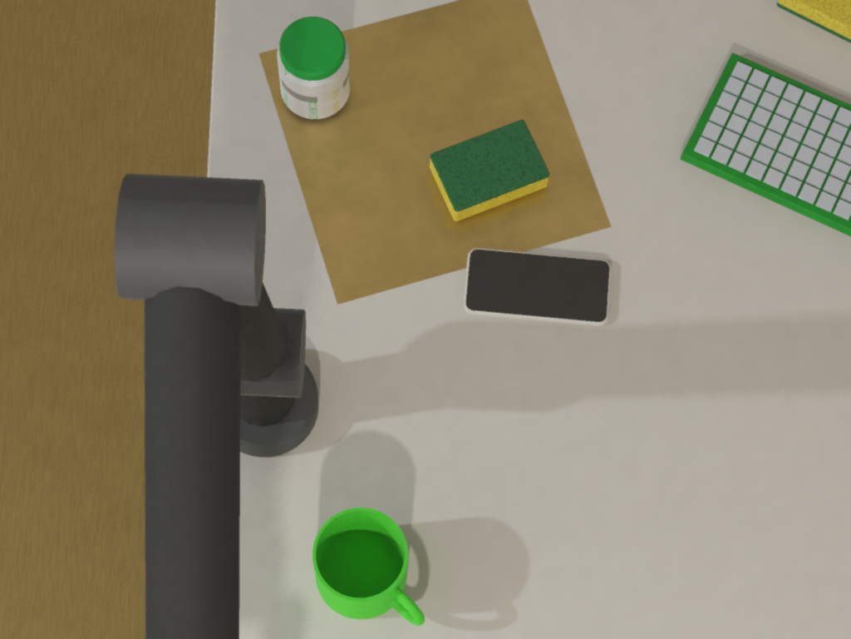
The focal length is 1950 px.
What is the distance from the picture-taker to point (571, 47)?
2022 mm

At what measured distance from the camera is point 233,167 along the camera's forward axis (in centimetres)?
196.8

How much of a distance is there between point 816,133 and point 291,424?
0.611 meters

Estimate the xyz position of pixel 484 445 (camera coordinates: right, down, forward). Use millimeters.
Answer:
(57, 121, 1874)

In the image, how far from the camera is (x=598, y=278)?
6.318 ft

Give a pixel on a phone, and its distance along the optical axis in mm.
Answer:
(538, 287), 1921 mm

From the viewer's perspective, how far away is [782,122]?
77.87 inches

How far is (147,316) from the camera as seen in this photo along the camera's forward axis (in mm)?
1211

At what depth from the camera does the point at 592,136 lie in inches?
78.25

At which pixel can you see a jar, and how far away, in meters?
(313, 67), 1.897 meters

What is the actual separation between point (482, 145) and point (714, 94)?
248 mm

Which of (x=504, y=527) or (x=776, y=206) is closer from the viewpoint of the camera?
(x=504, y=527)

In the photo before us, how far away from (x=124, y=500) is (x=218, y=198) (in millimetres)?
1476

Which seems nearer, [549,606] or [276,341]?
[276,341]

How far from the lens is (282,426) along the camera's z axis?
6.037 feet

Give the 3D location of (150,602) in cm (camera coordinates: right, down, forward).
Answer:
(-17.5, 18.0, 124.2)

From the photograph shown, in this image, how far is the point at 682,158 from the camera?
197.4 centimetres

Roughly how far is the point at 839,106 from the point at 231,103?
620 mm
